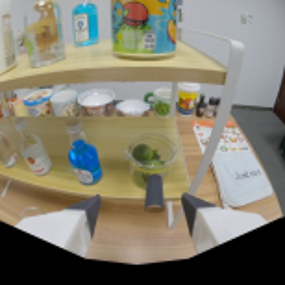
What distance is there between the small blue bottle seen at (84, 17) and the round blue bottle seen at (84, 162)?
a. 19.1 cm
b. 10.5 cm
a.

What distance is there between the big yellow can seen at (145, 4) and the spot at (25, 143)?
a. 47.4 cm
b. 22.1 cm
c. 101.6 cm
b.

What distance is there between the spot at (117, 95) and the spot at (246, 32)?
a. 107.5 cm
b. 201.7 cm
b.

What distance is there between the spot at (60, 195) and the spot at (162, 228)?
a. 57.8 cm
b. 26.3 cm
b.

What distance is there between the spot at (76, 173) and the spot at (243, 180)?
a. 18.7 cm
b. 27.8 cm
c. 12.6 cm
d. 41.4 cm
d.

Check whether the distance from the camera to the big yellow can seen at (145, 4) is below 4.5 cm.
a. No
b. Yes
a.

